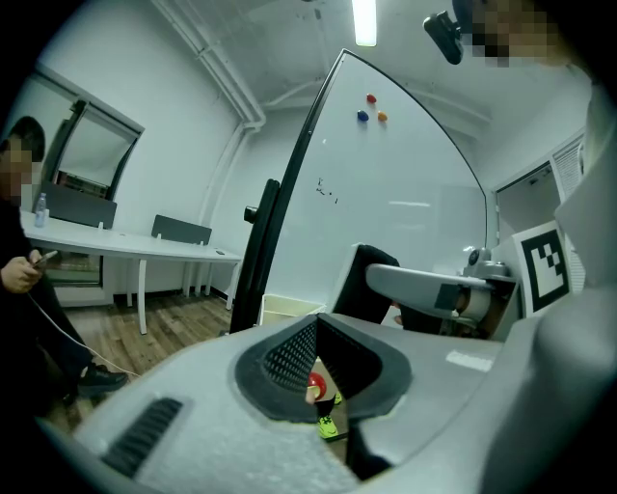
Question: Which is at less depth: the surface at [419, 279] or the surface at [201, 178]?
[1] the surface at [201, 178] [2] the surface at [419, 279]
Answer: 2

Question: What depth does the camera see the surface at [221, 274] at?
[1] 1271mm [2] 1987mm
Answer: 2

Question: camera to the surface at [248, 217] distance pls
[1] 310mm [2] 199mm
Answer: 2

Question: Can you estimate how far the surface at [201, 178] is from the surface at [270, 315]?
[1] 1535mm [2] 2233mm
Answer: 2

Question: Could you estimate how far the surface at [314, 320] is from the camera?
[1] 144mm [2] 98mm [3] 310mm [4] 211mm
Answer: 2

